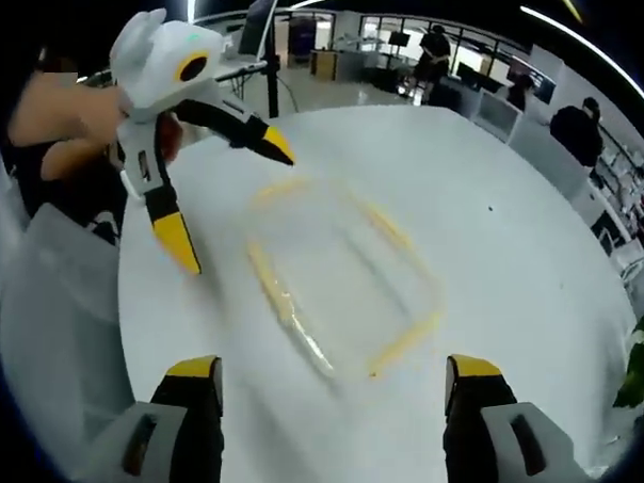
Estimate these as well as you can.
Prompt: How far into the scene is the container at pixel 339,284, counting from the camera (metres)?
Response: roughly 0.234 metres

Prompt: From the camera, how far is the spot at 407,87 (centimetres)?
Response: roughly 351.6 centimetres

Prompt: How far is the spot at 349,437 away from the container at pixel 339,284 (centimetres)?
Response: roughly 15.5 centimetres

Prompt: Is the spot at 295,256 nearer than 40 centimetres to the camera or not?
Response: yes

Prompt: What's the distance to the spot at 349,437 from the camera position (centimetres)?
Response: roughly 13.7 centimetres

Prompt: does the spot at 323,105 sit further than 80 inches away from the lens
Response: yes

